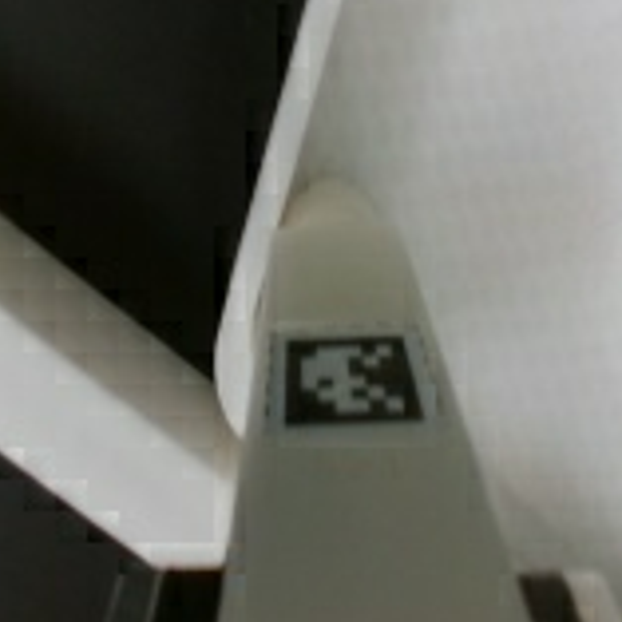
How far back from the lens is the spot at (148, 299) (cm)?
About 18 centimetres from the camera.
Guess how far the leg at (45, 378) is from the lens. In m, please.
0.15 metres from the camera.
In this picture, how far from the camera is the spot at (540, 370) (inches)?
Close to 7 inches.
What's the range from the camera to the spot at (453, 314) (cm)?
About 18 centimetres.
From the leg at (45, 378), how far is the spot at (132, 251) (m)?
Roughly 0.04 metres in a straight line.
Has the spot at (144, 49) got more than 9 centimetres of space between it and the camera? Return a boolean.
True
